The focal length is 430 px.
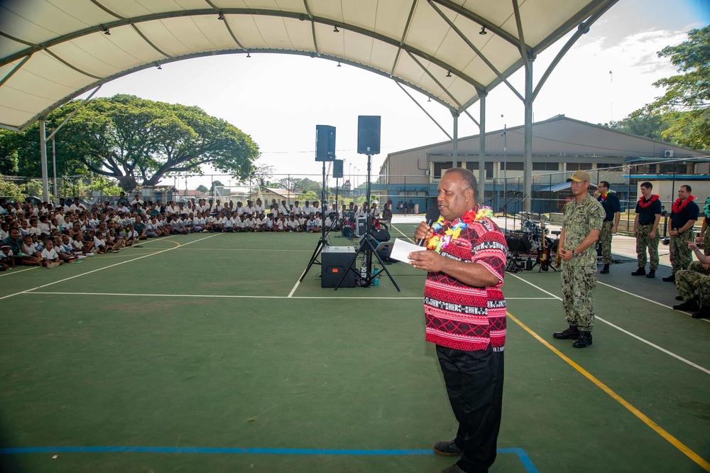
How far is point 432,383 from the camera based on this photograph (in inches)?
157

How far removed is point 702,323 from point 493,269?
5.54 metres

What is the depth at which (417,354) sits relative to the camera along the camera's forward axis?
4691mm

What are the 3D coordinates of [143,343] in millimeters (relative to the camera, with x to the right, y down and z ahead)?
(-2471, 1246, 5020)

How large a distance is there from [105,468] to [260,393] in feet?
4.22

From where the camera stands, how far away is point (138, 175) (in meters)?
39.2

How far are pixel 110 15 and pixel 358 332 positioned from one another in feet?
47.4

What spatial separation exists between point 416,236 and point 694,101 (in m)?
27.9

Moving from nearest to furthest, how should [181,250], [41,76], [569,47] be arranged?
[569,47] → [181,250] → [41,76]

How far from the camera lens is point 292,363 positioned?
14.5ft

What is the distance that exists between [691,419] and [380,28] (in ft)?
46.5

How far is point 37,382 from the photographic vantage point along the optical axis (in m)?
3.98

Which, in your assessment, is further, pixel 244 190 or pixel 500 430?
pixel 244 190

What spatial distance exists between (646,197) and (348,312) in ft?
22.2

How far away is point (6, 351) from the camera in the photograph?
4.76 meters

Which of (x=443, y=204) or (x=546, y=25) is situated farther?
(x=546, y=25)

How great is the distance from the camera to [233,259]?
456 inches

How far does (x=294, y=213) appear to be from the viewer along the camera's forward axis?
20.9m

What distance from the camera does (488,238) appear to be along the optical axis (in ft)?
7.45

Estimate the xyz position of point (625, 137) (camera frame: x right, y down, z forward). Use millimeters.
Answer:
(25304, -9253, 40219)

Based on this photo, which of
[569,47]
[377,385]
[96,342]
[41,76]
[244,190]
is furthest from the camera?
[244,190]

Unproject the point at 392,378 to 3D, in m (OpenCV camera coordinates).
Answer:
(0.36, 1.35, 4.10)

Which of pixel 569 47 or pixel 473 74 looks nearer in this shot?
pixel 569 47
